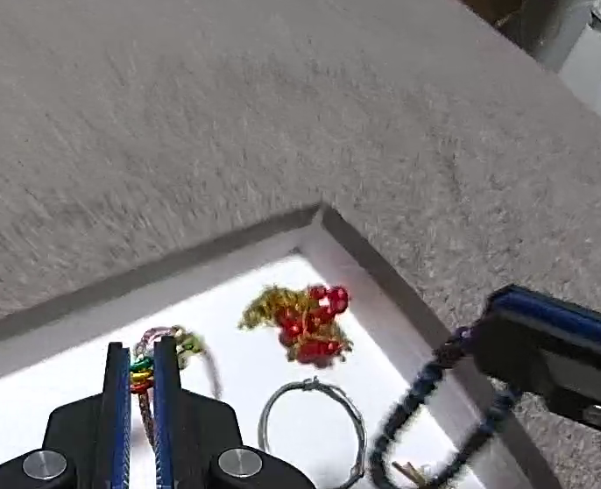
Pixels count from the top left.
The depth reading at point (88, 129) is 28.1 centimetres.
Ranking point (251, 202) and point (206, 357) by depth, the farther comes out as point (251, 202).
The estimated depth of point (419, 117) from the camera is 43.2 centimetres.
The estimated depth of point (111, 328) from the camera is 20.0 centimetres.
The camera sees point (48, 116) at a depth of 27.4 centimetres.
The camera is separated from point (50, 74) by 30.0 centimetres.
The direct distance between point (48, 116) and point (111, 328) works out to 14.6 centimetres.
